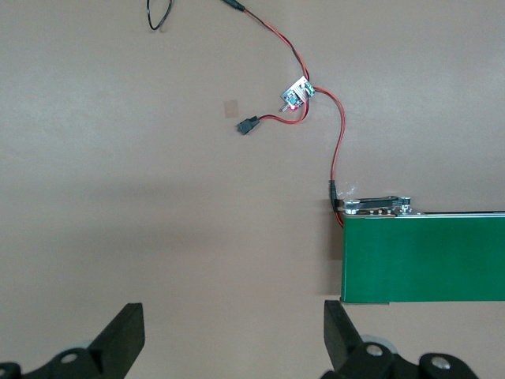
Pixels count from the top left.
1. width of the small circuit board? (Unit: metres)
0.035 m.
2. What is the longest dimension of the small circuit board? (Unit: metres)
0.062 m.
